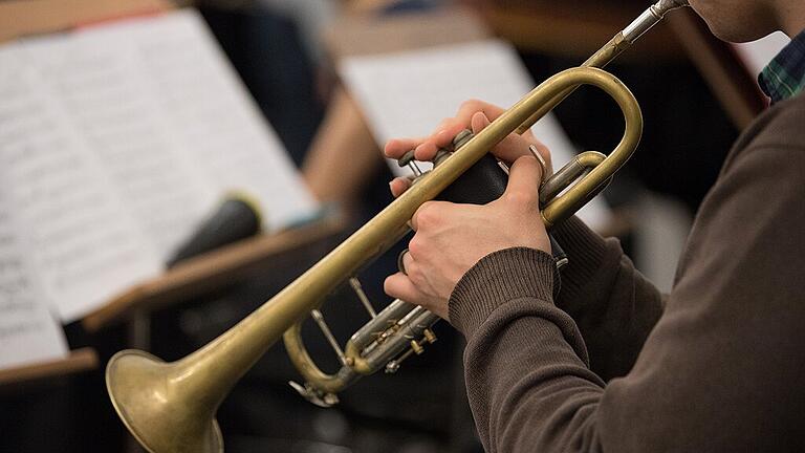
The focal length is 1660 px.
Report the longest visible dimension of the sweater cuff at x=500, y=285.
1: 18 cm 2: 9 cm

2

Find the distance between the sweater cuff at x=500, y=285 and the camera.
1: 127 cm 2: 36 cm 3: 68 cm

1

